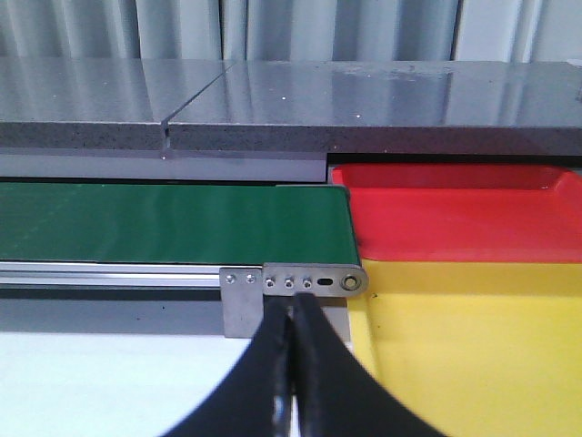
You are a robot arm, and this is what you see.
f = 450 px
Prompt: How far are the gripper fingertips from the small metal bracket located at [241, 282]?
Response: 0.234 m

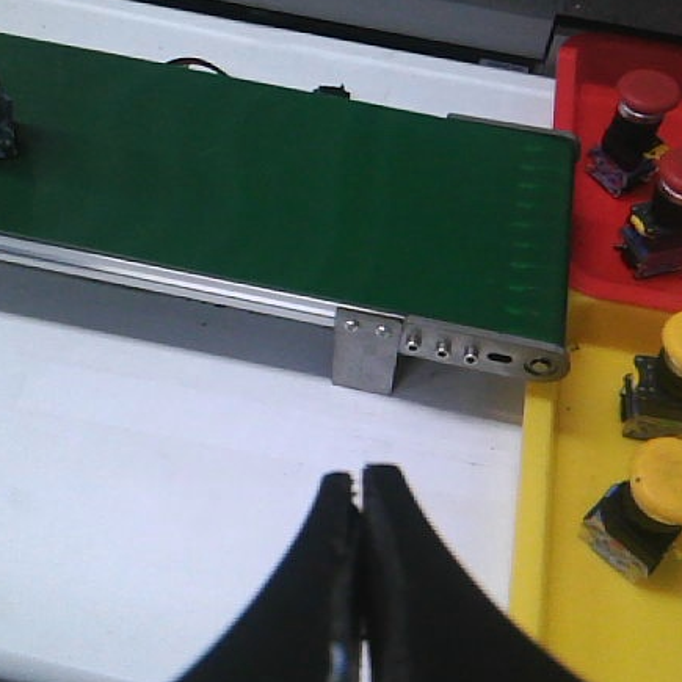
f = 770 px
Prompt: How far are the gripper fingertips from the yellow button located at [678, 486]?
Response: 0.243 m

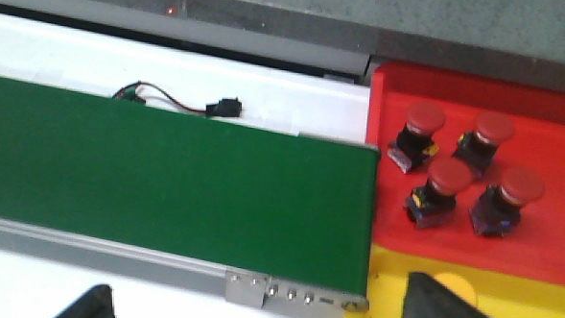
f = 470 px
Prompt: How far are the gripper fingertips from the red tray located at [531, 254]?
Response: 0.438 m

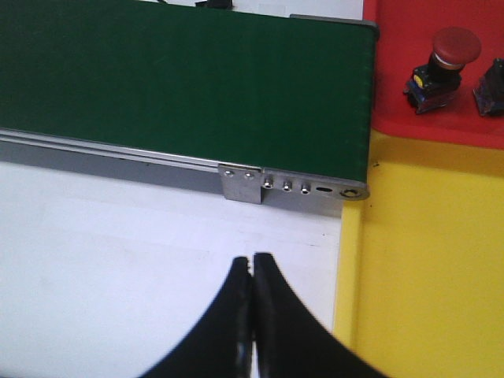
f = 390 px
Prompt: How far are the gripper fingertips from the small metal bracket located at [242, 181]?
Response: 0.192 m

